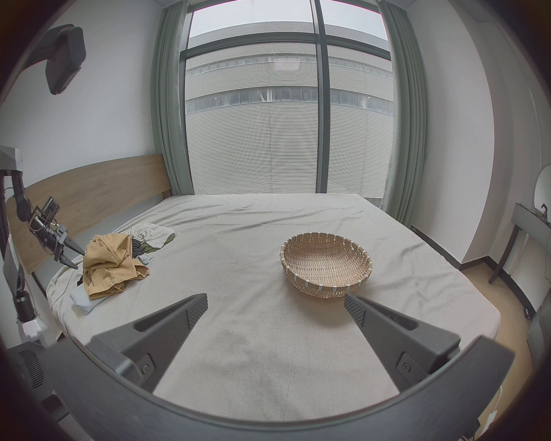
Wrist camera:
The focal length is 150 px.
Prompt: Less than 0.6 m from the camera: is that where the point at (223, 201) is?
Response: No

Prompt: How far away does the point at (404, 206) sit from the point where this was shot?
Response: In this image, the depth of the point at (404, 206) is roughly 1.240 m.

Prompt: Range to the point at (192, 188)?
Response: From the lens, the point at (192, 188) is about 1.458 m away.

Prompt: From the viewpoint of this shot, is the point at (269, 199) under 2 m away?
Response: Yes

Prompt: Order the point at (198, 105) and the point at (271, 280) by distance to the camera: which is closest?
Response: Looking at the point at (198, 105) and the point at (271, 280), the camera sits closer to the point at (271, 280).

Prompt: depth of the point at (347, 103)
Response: The point at (347, 103) appears at a camera distance of 1.061 m.

